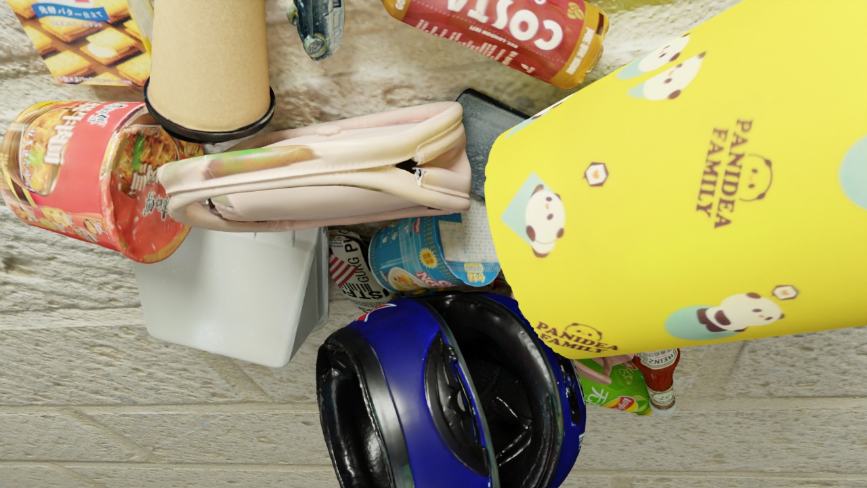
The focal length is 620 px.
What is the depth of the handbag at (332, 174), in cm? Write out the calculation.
Opposite edges: (168, 196), (467, 154)
Actual size ≈ 21.1 cm
Size in the image = sqrt((467 - 168)^2 + (196 - 154)^2) = 302 px
Depth = focal length * actual size / size in the image = 620 * 21.1 / 302 = 43.3 cm
